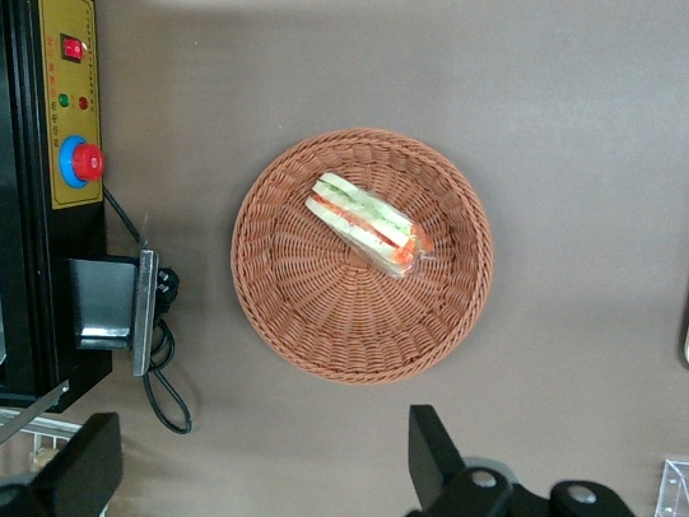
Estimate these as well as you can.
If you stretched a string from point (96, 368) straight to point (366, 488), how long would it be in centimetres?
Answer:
Approx. 38.7 cm
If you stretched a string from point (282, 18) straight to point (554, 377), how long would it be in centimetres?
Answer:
Approx. 54.4 cm
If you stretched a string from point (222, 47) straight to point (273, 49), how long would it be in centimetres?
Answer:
Approx. 6.1 cm
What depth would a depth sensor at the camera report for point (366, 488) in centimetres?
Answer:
Approx. 67.6 cm
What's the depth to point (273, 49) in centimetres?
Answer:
Approx. 56.4 cm
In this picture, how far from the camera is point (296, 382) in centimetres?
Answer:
Approx. 65.1 cm
